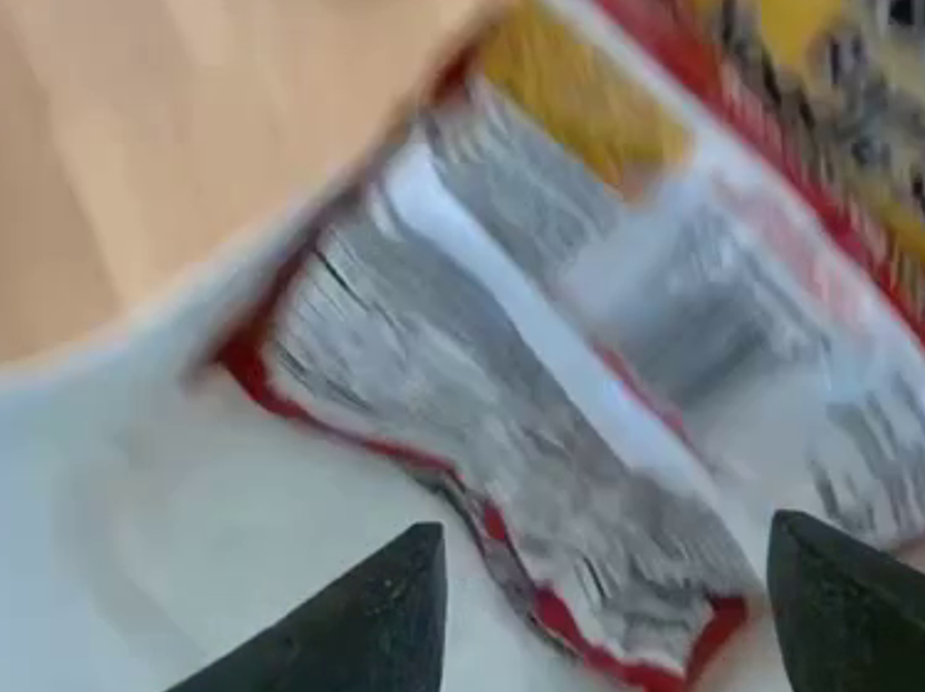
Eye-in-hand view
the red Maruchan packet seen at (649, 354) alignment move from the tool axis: right: 1.0 centimeters; up: 2.1 centimeters
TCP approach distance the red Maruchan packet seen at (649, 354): 3.4 centimeters
